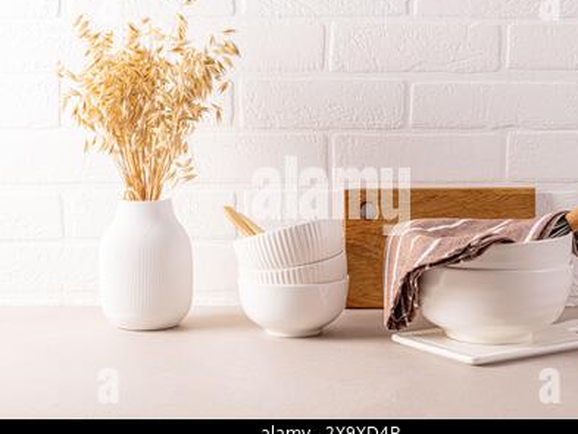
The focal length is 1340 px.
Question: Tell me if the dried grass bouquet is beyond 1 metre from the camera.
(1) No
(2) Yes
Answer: (2)

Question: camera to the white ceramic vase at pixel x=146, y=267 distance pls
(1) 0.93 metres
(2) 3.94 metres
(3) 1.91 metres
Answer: (3)

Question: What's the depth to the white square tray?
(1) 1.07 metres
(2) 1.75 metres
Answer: (2)

